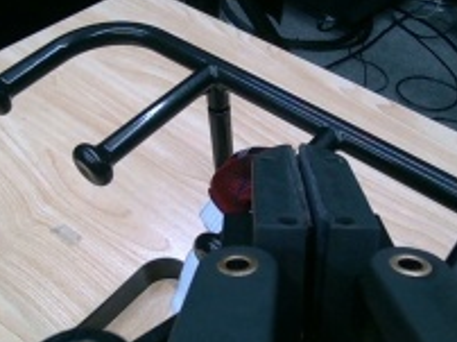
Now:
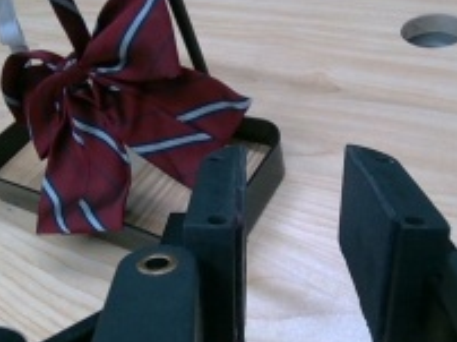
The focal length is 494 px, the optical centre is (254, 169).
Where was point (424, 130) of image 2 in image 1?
out of view
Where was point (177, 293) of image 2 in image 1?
on the gripper
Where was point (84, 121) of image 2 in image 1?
out of view
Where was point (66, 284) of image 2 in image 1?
out of view
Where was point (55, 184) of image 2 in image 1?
out of view
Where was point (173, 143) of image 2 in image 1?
out of view
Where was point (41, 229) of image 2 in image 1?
out of view
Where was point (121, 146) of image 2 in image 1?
out of view
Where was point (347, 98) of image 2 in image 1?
out of view
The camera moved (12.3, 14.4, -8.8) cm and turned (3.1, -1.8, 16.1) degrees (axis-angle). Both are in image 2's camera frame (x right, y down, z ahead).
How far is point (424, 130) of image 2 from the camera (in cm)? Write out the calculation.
In image 1: out of view, so can't triangulate
Depth ≈ 31.0 cm
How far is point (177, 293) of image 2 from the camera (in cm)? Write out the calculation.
In image 1: it moves with the camera, so can't triangulate
Depth ≈ 6.5 cm
